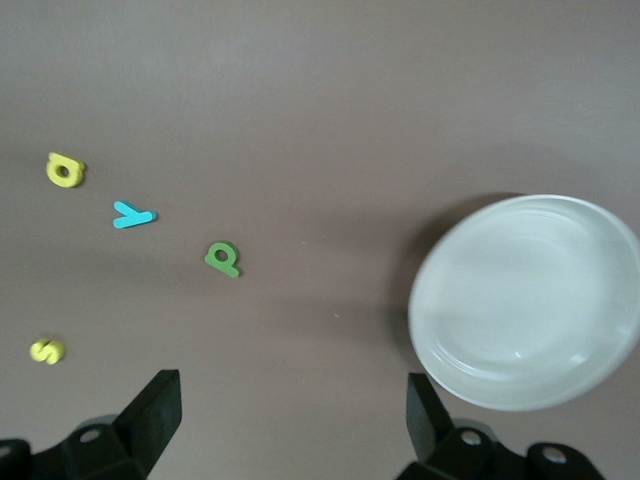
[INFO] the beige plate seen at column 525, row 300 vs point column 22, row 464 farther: the beige plate seen at column 525, row 300
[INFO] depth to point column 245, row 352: 0.367 meters
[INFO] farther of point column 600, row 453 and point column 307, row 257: point column 600, row 453
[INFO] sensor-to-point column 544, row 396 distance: 0.355 meters
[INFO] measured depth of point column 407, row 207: 0.327 meters
